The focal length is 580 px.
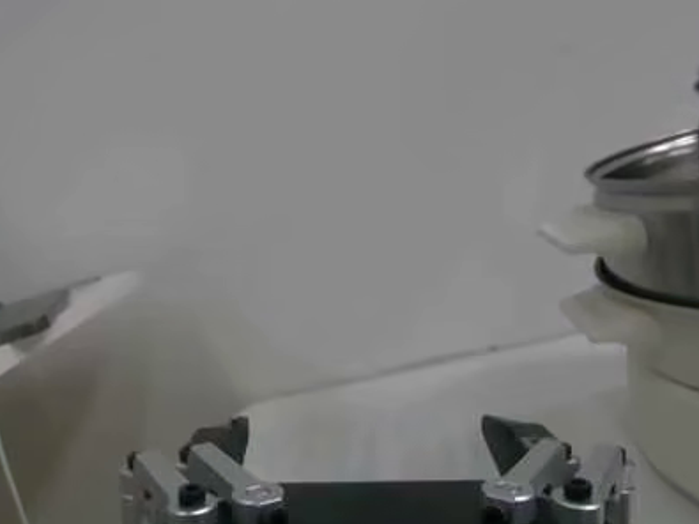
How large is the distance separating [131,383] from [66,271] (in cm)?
17.1

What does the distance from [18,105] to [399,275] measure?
0.514 m

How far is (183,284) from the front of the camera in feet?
2.428

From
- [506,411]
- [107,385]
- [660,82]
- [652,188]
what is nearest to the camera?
[652,188]

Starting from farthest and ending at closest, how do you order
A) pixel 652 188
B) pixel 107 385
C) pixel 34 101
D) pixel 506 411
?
pixel 107 385, pixel 34 101, pixel 506 411, pixel 652 188

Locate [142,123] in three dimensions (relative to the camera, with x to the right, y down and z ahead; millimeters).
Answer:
(-250, -167, 704)

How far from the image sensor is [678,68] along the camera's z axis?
63.8cm

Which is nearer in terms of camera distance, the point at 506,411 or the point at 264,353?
the point at 506,411

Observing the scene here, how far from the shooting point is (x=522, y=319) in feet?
2.328

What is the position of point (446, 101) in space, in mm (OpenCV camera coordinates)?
(110, -180, 668)

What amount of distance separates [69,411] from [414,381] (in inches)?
19.18

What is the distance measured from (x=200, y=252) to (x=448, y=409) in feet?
1.177

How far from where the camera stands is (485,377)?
645 millimetres

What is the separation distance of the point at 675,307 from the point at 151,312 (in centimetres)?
61.3

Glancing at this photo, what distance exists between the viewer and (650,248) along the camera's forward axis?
344 mm

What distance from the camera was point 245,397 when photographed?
2.504ft

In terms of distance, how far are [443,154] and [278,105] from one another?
200mm

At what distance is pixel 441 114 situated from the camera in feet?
2.201

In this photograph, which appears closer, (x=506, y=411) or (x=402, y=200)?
(x=506, y=411)

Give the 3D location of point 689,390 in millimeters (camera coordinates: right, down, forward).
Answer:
(207, 78, 353)

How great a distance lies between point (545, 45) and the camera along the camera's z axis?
0.646 meters

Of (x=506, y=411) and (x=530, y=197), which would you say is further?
(x=530, y=197)

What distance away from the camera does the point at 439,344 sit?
725 mm
